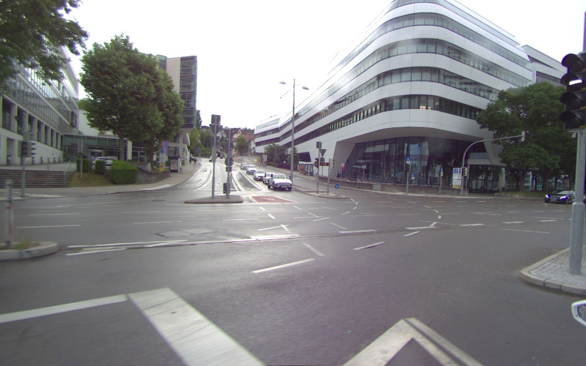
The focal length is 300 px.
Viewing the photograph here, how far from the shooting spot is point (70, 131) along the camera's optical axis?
2541 inches

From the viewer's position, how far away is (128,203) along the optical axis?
16294mm

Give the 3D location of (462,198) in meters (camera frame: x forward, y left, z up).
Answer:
(27.25, -15.16, -1.15)

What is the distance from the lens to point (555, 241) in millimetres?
8829

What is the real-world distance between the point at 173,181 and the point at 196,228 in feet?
95.3

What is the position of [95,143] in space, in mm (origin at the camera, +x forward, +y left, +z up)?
(64809, 43185, 8665)

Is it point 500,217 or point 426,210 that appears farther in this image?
point 426,210

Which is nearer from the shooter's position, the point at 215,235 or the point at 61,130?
the point at 215,235

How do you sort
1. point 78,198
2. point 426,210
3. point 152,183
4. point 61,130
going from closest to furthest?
point 426,210, point 78,198, point 152,183, point 61,130

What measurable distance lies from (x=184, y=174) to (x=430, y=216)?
39.6 m

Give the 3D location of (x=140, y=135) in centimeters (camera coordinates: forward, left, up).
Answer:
(3822, 1968, 605)

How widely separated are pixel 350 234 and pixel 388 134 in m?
47.7

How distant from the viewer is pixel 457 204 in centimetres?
2161

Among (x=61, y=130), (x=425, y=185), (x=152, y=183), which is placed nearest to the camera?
(x=152, y=183)

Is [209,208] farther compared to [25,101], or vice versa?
[25,101]

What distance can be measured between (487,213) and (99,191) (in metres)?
26.4

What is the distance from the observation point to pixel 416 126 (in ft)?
146

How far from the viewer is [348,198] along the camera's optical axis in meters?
23.0

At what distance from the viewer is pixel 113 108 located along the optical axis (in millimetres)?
32793

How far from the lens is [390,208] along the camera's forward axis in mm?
17456

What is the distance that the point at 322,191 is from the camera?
1123 inches

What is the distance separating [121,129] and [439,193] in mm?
37214

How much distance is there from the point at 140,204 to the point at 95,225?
21.3 ft
